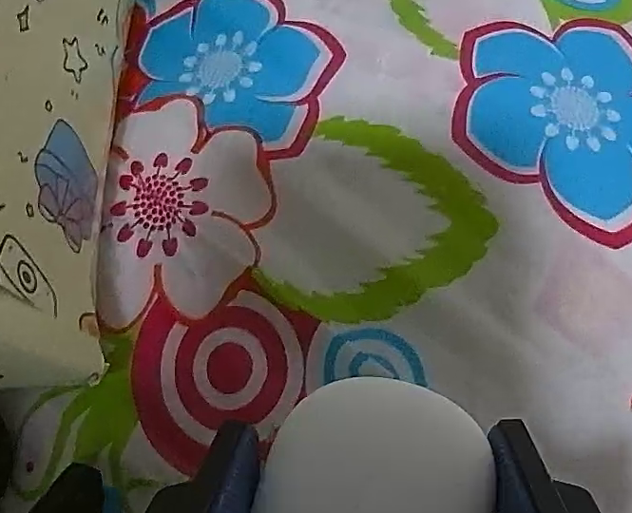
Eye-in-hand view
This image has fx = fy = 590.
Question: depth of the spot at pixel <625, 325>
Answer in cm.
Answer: roughly 13.7 centimeters

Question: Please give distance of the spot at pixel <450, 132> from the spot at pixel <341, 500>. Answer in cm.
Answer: roughly 10.8 centimeters

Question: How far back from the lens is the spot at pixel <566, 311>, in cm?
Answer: roughly 14.1 centimeters

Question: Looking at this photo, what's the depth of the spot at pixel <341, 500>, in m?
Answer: roughly 0.102 meters

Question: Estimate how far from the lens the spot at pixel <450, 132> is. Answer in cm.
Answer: roughly 16.4 centimeters

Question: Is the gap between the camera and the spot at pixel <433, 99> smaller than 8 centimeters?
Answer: nope

